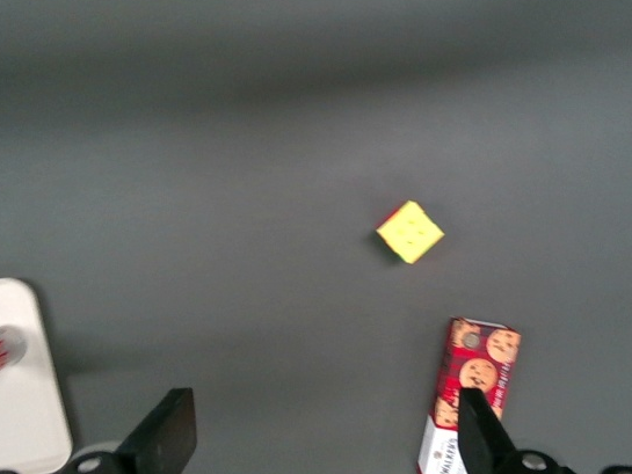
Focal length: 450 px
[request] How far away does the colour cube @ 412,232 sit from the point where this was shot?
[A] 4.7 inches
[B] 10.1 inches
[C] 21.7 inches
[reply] C
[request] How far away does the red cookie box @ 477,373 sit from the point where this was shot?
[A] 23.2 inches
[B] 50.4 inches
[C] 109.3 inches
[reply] A
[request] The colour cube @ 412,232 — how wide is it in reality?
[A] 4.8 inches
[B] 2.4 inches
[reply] B
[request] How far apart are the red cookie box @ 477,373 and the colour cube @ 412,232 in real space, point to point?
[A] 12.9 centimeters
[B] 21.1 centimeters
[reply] B
